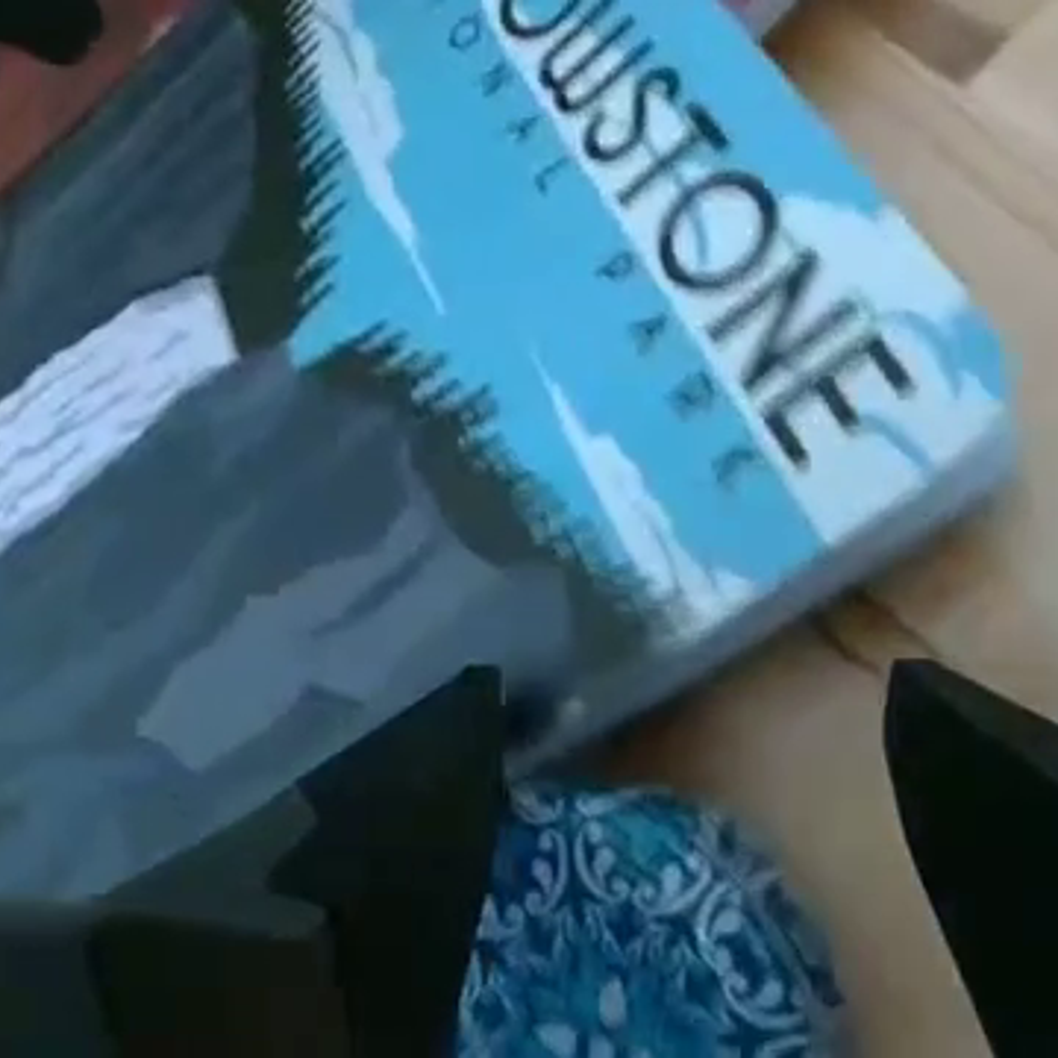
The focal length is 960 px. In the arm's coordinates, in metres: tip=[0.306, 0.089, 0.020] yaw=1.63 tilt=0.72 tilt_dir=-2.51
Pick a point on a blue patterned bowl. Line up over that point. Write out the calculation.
Blue patterned bowl: at (615, 927)
Where the gripper would land: (770, 708)
Gap right in the picture ≈ -0.006 m
Gap up in the picture ≈ -0.024 m
Picture right, in the arm's axes = (cos(yaw), sin(yaw)) = (cos(1.63), sin(1.63)) = (-0.059, 0.998)
Picture up, in the arm's axes = (-sin(yaw), cos(yaw)) = (-0.998, -0.059)
Move = gap right × picture right + gap up × picture up = -0.006 × (-0.059, 0.998) + (-0.024) × (-0.998, -0.059) = (0.024, -0.005) m
Goal = tip + move = (0.306, 0.089) + (0.024, -0.005) = (0.330, 0.084) m
Length of the move = √(0.024² + (-0.005)²) = 0.025 m
Already lined up (within 0.02 m)? 0.025 ≥ 0.02, so no
